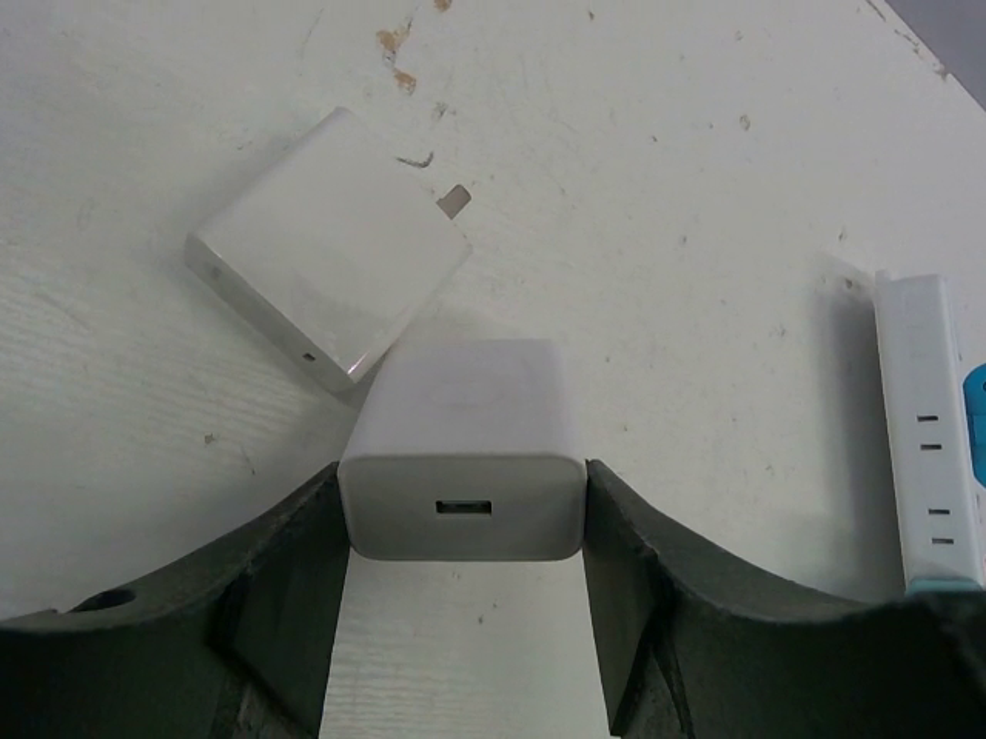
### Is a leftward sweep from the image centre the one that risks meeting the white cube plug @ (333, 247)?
yes

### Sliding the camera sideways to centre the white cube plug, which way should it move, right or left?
left

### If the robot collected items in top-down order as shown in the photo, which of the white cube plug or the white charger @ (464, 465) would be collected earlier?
the white cube plug

